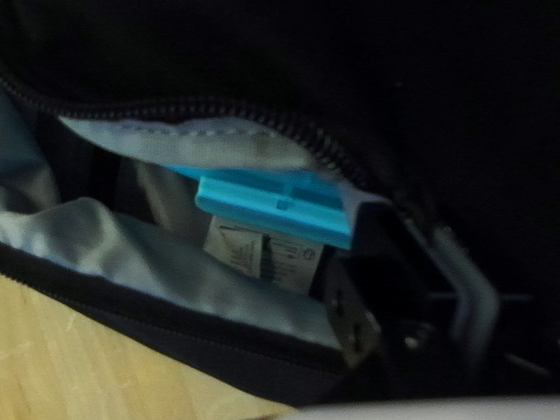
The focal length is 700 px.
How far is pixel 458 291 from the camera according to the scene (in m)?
0.141

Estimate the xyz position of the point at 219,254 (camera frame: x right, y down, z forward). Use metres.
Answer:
(-0.027, 0.020, 0.311)

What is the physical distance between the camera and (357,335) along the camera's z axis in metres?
0.136

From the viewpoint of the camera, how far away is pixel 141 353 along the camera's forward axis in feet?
1.027

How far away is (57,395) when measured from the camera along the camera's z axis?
0.306 metres

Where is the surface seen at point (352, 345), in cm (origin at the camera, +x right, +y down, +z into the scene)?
(1.3, 2.5, 13.6)

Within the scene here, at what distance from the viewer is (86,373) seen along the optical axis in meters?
0.308

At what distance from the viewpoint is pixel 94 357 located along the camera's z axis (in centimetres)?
30.9

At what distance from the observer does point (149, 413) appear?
12.32 inches

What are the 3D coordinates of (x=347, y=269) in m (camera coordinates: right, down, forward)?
(0.013, 0.012, 0.148)

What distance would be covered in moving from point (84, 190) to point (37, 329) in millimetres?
70

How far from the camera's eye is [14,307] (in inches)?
11.90

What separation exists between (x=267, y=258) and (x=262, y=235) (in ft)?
0.037

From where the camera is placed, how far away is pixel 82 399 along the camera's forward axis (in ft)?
1.009
